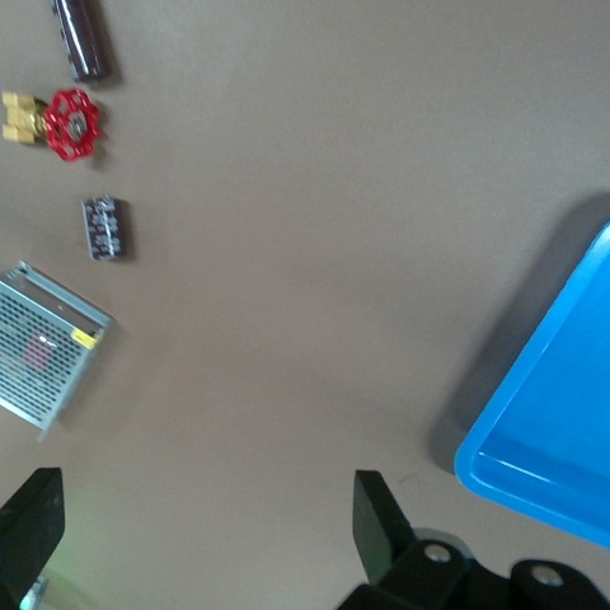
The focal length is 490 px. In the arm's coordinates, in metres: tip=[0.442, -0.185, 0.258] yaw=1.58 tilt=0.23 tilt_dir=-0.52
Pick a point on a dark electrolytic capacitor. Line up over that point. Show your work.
Dark electrolytic capacitor: pixel (89, 62)
Where the gripper would land: (263, 294)
Error right in the image ≈ -0.120 m
Error up in the image ≈ 0.180 m
Image right, in the arm's axes = (cos(yaw), sin(yaw)) = (cos(1.58), sin(1.58)) = (-0.009, 1.000)
Image up, in the arm's axes = (-sin(yaw), cos(yaw)) = (-1.000, -0.009)
Move = error right × image right + error up × image up = -0.120 × (-0.009, 1.000) + 0.180 × (-1.000, -0.009) = (-0.179, -0.122) m
Target = tip + move = (0.442, -0.185) + (-0.179, -0.122) = (0.263, -0.307) m
Distance to move = √((-0.179)² + (-0.122)²) = 0.217 m
Lined up to begin with (within 0.02 m)? 0.217 ≥ 0.02, so no
